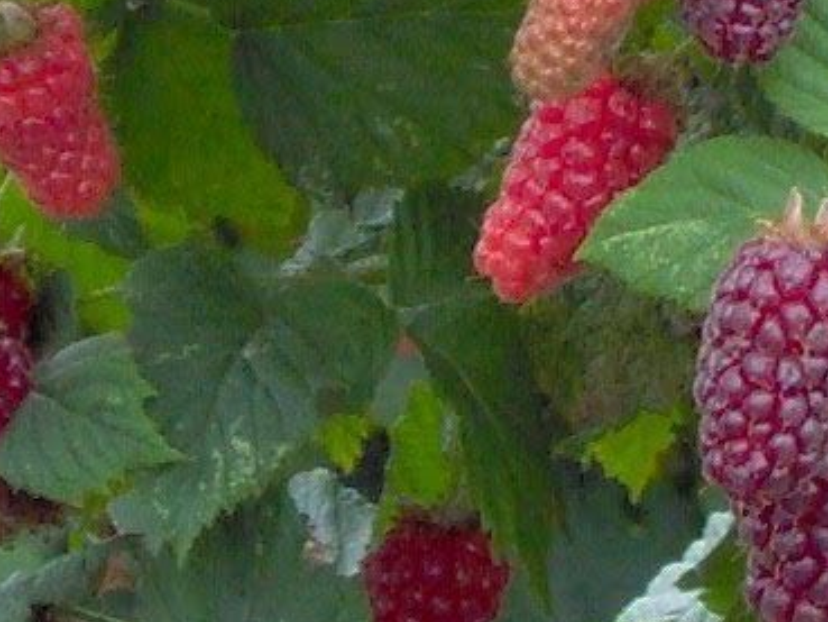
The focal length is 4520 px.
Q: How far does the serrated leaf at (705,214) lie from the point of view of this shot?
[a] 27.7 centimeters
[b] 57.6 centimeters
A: b
